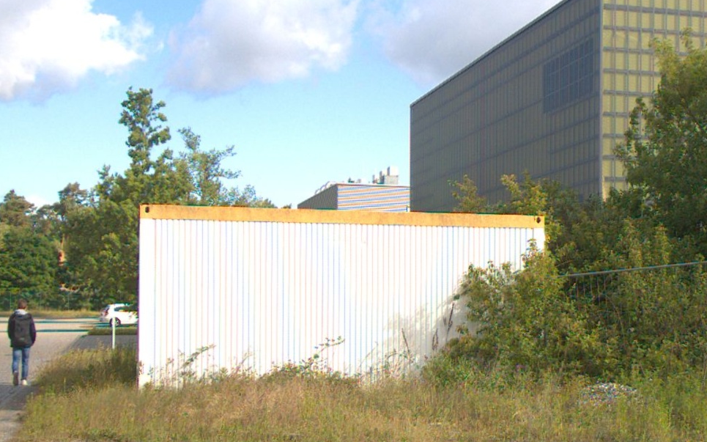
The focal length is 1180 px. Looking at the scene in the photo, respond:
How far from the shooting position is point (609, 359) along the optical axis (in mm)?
16571

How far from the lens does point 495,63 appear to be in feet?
143

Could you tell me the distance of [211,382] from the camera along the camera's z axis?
1589 cm

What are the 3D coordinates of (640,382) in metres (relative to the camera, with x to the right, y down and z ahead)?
(3.65, 1.96, 14.76)

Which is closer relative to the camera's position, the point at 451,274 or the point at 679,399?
the point at 679,399

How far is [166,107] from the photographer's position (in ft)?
241

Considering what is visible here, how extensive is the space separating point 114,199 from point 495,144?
34.3 meters

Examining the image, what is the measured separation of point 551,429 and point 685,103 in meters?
12.7

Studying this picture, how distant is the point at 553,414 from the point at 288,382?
4.23 metres

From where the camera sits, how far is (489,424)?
14.2 metres

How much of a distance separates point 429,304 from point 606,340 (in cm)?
272

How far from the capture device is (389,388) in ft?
52.2

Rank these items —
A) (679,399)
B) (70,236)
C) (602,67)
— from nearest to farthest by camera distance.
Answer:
(679,399) → (602,67) → (70,236)

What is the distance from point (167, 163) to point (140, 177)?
200 cm

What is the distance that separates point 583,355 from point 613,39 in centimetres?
1823

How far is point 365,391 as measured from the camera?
1537 cm

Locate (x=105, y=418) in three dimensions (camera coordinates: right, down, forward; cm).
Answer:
(-298, 227, 1444)

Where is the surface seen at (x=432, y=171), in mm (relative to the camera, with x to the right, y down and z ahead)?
(3491, -2075, 52294)

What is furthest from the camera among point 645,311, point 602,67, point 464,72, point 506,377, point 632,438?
point 464,72

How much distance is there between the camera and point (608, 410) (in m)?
14.3

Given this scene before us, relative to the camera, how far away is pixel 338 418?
13.5 meters

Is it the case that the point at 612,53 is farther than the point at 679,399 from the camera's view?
Yes
